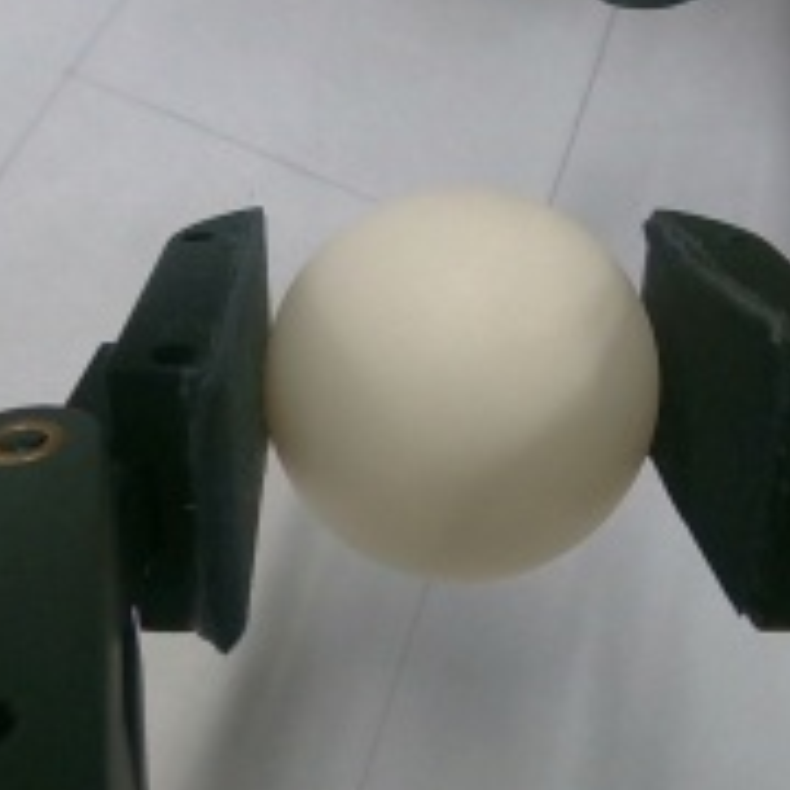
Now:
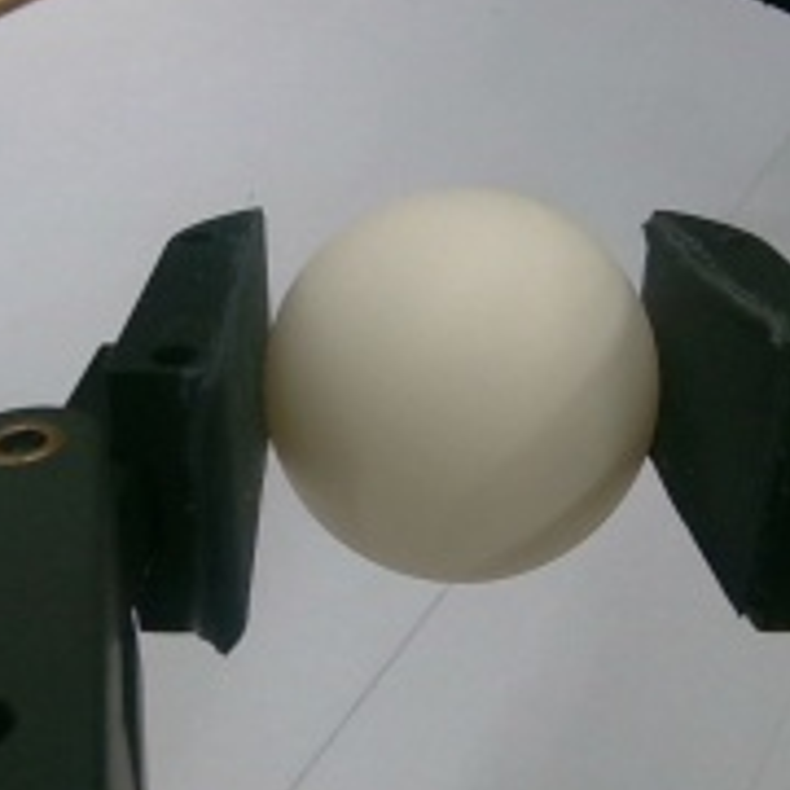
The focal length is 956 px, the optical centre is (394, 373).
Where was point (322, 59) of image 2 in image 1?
out of view
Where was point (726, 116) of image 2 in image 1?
out of view
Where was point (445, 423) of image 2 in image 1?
moved
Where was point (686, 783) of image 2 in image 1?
out of view
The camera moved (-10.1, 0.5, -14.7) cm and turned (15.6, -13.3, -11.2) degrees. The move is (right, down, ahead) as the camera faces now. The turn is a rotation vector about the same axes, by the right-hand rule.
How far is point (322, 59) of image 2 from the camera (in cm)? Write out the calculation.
Same point in image 1: out of view, so can't triangulate
Depth by eye: about 41.8 cm
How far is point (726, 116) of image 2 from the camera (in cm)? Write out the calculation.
Same point in image 1: out of view, so can't triangulate
Depth by eye: about 43.0 cm
